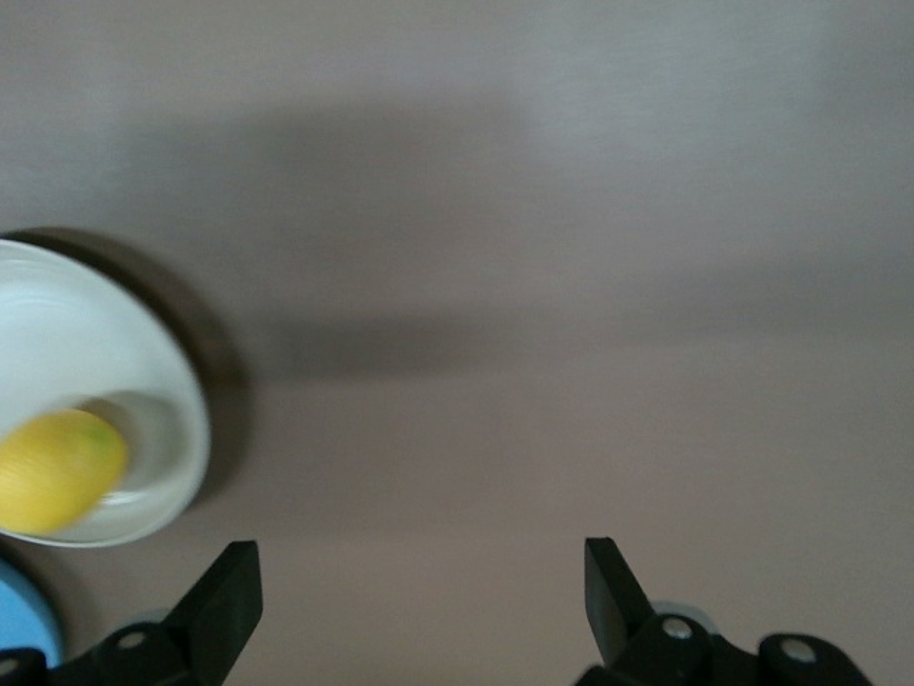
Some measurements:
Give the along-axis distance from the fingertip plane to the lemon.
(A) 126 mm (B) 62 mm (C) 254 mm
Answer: A
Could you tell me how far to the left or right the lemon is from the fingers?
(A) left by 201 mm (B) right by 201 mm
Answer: A
